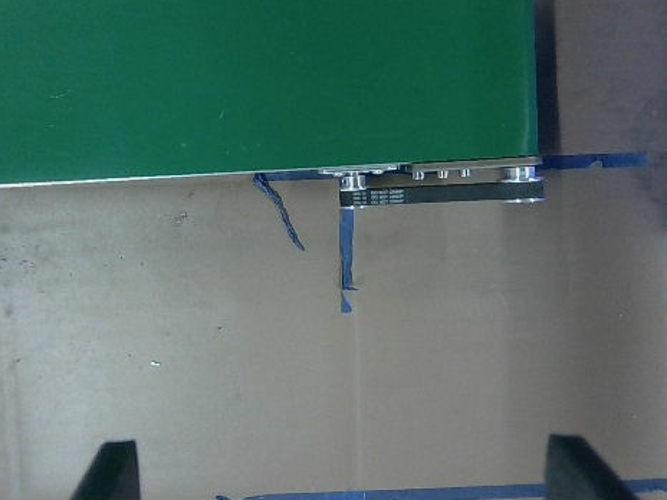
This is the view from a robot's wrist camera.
Give the straight-line distance between the long green conveyor belt near (x=316, y=40) and the tool tip. Use centimeters.
approx. 28.7 centimeters
